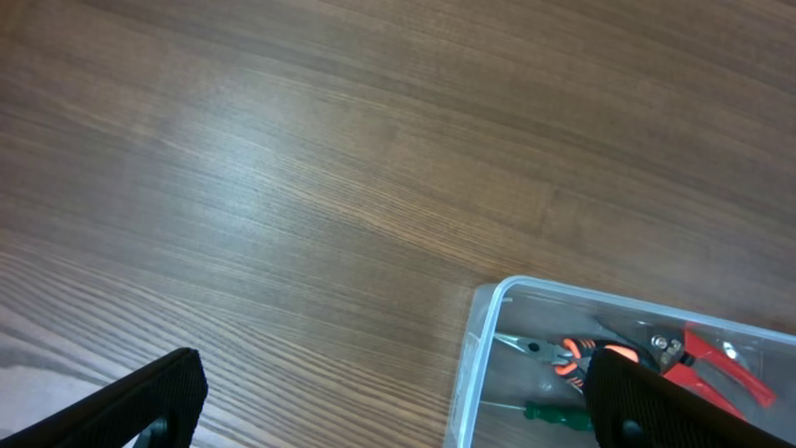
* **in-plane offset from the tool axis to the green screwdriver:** Right: 160 millimeters, then down: 248 millimeters.
